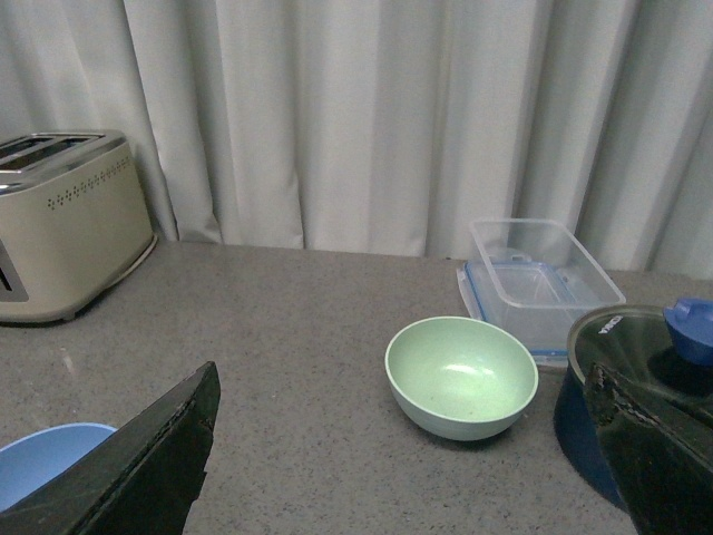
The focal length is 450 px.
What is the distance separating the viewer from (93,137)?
606mm

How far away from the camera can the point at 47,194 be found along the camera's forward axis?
489 millimetres

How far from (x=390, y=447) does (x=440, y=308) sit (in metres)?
0.226

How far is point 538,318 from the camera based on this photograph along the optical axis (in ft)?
1.478

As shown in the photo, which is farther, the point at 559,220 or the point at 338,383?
the point at 559,220

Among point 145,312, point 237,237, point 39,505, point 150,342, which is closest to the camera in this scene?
point 39,505

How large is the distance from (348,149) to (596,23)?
0.326 m

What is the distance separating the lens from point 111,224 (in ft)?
1.981

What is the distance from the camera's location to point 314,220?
0.677 metres

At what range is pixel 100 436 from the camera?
0.327m

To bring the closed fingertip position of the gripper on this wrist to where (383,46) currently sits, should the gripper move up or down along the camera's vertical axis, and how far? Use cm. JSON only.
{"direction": "up", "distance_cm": 29.4}

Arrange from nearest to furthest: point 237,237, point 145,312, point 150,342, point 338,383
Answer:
point 338,383, point 150,342, point 145,312, point 237,237

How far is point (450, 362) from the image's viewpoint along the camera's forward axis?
45.2cm

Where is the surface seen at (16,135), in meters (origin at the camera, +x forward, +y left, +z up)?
(0.638, 0.494, 0.200)

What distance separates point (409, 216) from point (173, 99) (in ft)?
1.181

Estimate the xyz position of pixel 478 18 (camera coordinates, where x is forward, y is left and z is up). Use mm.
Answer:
(512, -141, 296)

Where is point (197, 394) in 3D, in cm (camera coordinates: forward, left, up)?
(8.5, 3.1, -2.3)

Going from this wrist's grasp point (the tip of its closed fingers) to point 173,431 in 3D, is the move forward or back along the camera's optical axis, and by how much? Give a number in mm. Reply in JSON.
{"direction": "back", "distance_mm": 24}

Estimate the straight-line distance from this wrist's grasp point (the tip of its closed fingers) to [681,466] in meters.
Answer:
0.054

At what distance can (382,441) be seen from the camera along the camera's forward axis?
392 mm

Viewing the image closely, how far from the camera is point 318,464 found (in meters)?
0.373

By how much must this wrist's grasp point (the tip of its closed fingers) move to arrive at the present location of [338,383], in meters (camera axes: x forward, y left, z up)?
(0.353, 0.027, -0.091)

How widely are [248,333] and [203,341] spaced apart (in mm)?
53

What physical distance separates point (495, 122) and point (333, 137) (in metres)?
0.212

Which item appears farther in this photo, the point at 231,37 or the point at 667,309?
the point at 231,37

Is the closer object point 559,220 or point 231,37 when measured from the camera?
point 231,37

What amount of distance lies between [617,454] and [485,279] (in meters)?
0.453
